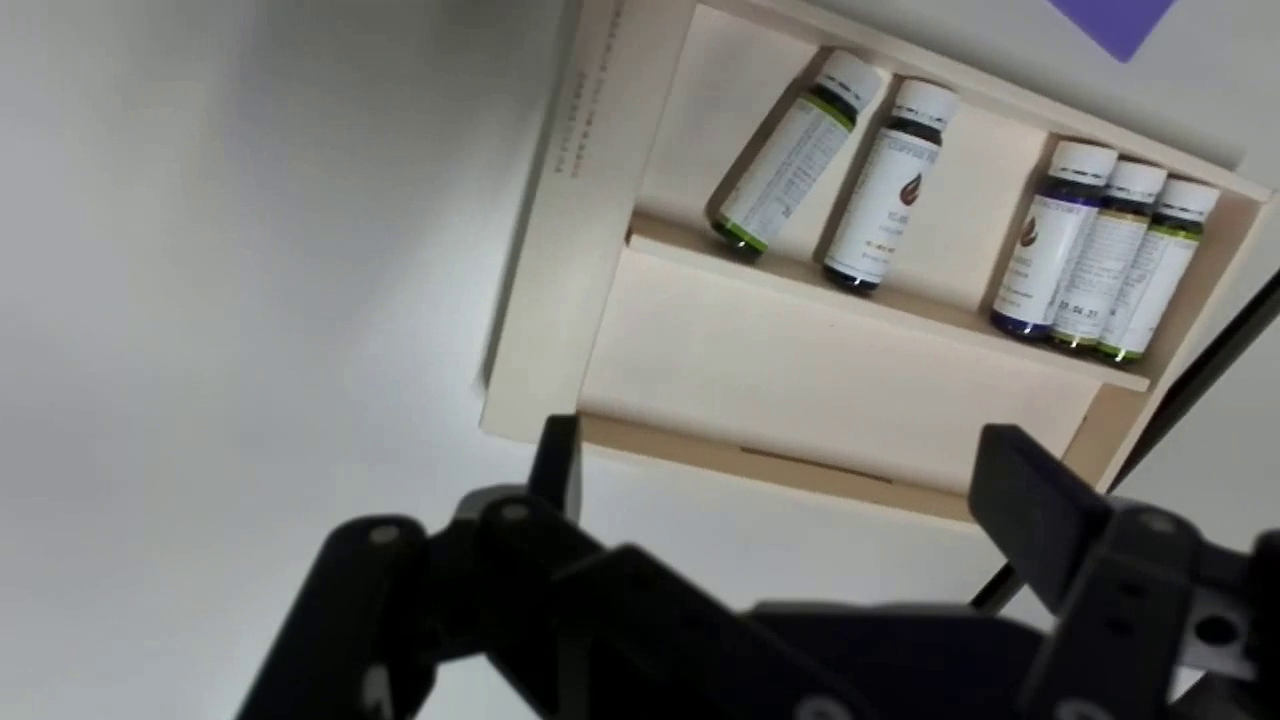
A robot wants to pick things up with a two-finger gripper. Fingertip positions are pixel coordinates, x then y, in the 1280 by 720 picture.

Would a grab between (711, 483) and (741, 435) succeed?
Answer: Yes

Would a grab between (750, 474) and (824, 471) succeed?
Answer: No

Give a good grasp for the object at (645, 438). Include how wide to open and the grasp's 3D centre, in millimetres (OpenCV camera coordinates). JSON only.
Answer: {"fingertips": [[769, 503], [795, 441]], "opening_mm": 34, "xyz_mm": [65, 51, 343]}

